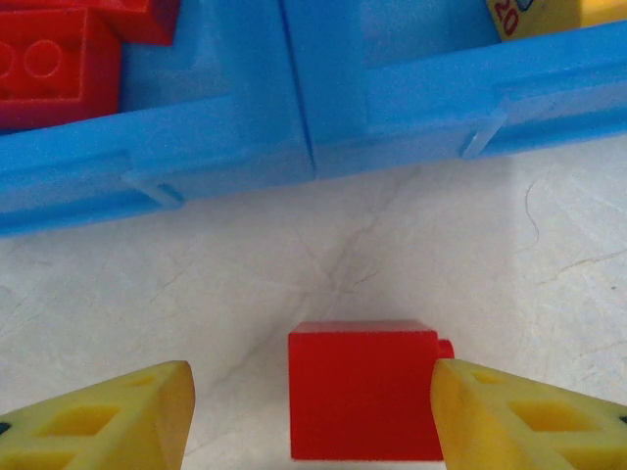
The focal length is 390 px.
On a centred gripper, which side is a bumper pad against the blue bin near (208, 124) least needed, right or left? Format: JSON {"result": "right"}
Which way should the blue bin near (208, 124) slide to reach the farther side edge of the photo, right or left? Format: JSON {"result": "right"}
